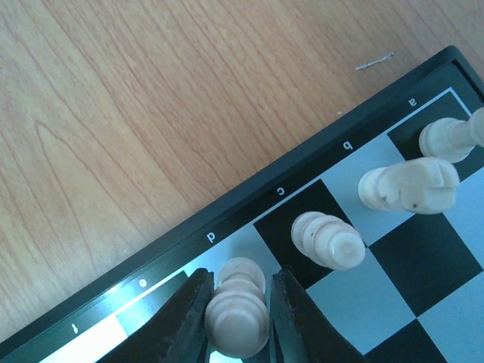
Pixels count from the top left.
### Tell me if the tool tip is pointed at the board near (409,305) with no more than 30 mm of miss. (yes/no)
No

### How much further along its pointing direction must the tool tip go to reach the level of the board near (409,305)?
9 mm

